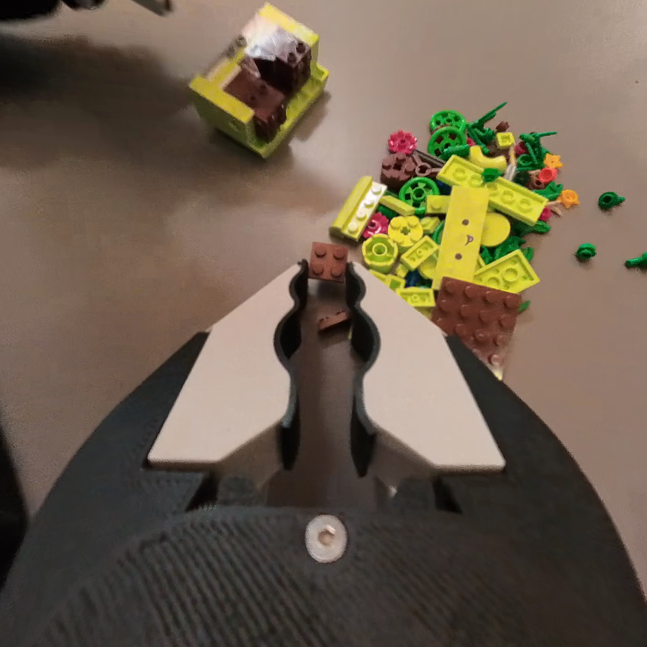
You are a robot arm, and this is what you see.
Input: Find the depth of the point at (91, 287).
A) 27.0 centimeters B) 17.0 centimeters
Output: B)
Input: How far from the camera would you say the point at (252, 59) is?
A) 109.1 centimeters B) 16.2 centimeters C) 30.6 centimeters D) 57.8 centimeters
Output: B)
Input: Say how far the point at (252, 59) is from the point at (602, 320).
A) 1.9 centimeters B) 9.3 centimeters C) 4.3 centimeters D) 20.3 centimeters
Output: D)
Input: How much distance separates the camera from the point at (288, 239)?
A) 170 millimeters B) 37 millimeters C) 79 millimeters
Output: A)
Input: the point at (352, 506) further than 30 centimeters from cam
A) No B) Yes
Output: A)
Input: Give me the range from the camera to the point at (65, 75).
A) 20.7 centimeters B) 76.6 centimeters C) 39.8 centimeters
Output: A)
